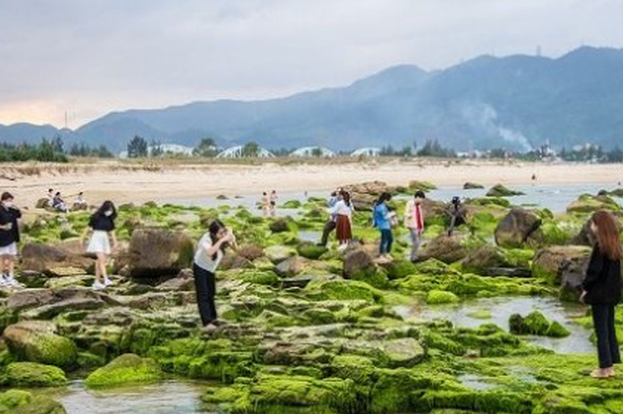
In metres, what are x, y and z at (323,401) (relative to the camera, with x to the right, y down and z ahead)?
(0.17, 2.80, 12.33)

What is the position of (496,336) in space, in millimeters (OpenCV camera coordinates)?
(3525, 2468, 16258)

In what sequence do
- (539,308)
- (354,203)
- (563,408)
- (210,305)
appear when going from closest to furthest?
(563,408), (210,305), (539,308), (354,203)

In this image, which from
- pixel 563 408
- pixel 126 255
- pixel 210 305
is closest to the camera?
pixel 563 408

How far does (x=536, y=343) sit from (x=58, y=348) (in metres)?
9.06

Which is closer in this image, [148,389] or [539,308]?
[148,389]

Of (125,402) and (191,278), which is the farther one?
(191,278)

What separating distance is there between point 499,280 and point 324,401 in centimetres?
1378

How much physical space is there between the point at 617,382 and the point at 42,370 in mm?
9364

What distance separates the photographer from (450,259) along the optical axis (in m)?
28.8

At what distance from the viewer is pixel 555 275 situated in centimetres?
2481

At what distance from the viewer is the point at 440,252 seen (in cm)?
2906

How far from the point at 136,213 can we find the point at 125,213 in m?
0.87

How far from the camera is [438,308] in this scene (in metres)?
21.5

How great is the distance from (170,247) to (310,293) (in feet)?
18.4

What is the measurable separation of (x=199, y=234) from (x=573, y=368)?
89.4ft

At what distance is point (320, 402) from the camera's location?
40.3ft

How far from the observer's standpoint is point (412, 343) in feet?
49.4

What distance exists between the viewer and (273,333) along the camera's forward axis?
1603 centimetres

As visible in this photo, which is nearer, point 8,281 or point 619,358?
point 619,358

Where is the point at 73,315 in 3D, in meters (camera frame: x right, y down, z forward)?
(-4.79, 2.20, 17.54)

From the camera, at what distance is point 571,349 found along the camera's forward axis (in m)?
16.1

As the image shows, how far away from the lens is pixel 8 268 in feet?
77.0
